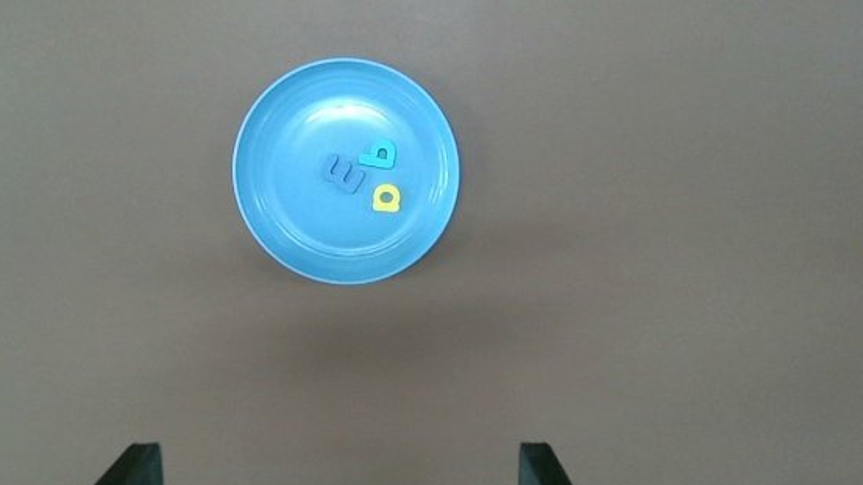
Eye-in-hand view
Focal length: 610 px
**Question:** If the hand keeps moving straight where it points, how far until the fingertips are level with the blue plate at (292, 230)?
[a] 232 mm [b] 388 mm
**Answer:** [b]

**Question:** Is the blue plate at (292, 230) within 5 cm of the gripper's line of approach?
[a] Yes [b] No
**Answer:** [b]

